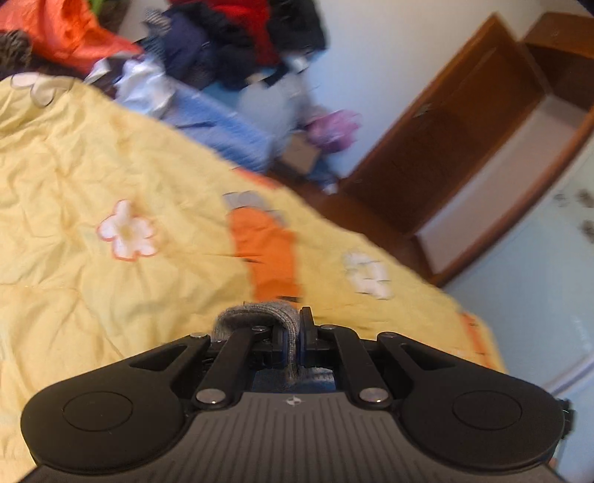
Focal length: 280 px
Report the depth value at the quilt at (92, 304). In inches, please. Just the number. Answer: 6.5
How far off is the spot at pixel (377, 193) from whoever took this picture, in inches? Just the number. Answer: 87.6
How far off is the spot at pixel (359, 386) from whoever took this picture, in inches? Just the number. Answer: 2.5
Camera-wise, the spot at pixel (84, 313) or the spot at pixel (415, 139), which is closer? Answer: spot at pixel (84, 313)
Estimate the distance that separates the spot at pixel (415, 139) and the quilt at (92, 304). In inches, please. Just the number. Answer: 88.1
